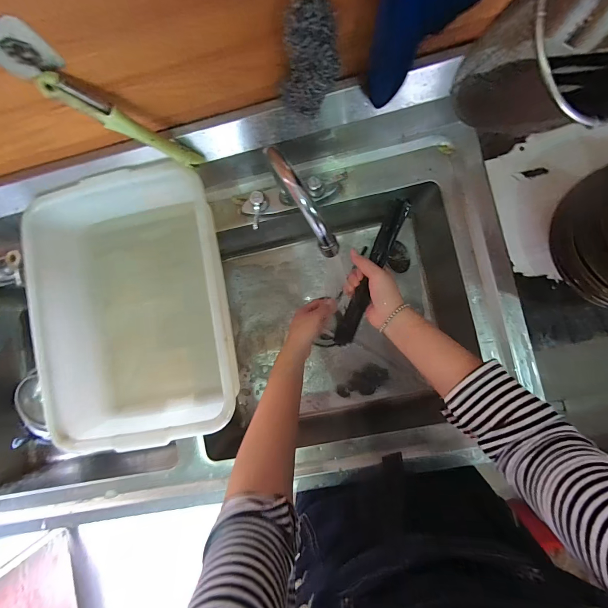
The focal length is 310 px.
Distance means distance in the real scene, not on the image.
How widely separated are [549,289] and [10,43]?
2.411 ft

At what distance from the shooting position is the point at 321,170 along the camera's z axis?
21.85 inches

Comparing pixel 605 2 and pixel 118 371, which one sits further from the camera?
pixel 118 371

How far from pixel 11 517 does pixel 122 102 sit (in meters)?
0.775

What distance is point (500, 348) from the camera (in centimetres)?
50.3

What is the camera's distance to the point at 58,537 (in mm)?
1119

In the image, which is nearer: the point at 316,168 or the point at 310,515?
the point at 310,515

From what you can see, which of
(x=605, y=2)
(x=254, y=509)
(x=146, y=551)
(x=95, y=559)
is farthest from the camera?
(x=146, y=551)

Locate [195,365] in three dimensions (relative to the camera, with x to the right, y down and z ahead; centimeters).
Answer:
(-20.3, 11.4, 58.7)

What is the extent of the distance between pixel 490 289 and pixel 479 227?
10.2cm

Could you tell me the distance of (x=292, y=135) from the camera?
0.465 meters

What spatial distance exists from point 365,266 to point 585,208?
0.276 meters

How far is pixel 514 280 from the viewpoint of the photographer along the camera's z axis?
0.502 metres

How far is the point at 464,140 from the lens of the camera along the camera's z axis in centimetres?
51.7

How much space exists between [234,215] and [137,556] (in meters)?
1.624

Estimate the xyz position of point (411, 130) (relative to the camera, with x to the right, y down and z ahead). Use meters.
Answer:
(0.181, -0.292, 0.529)

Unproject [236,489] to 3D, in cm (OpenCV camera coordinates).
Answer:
(-7.6, 20.8, 35.3)

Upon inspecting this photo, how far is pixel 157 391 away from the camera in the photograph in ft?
1.842

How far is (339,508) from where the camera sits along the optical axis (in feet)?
1.562

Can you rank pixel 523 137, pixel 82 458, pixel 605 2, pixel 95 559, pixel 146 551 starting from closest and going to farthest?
1. pixel 605 2
2. pixel 523 137
3. pixel 82 458
4. pixel 95 559
5. pixel 146 551

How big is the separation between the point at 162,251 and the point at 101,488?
0.440 metres

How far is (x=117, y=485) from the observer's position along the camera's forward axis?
56.4cm

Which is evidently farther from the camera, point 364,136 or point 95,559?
point 95,559
